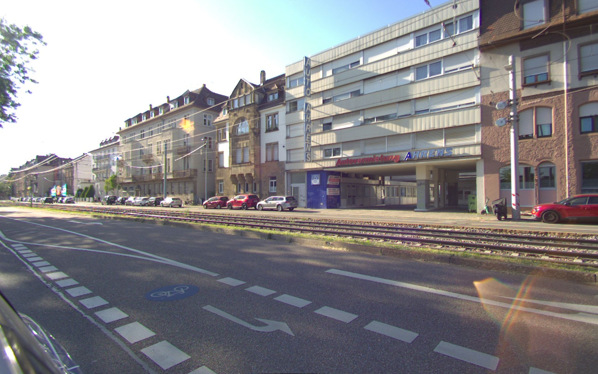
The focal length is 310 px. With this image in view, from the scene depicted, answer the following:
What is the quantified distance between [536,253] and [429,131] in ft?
61.4

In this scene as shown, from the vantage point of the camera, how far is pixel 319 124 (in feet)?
107

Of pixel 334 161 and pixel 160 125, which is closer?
pixel 334 161

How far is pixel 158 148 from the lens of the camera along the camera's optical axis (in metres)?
57.4

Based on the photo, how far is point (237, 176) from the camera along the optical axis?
40051mm

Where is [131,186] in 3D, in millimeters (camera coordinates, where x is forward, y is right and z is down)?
(65364, -34261, 194)

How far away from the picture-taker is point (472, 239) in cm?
1052

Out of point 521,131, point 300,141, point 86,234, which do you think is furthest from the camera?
point 300,141

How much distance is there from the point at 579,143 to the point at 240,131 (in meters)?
32.7

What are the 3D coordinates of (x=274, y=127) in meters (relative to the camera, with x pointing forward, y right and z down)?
(37.65, -2.37, -6.82)

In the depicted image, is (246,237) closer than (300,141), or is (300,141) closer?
(246,237)

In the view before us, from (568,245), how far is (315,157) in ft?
82.2

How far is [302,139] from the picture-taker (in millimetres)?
33988

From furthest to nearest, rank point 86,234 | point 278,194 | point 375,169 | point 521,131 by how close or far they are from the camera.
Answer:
1. point 278,194
2. point 375,169
3. point 521,131
4. point 86,234

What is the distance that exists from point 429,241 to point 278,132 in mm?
28417

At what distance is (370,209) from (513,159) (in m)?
15.0

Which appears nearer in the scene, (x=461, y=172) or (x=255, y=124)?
(x=461, y=172)

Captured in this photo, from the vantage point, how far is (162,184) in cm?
5602

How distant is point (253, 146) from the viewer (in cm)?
3806

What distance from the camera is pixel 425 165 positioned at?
2682 cm

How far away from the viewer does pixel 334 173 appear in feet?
109

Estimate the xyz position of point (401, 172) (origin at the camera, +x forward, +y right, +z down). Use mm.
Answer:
(33921, 11692, -1459)

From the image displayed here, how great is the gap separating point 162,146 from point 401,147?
42.7m
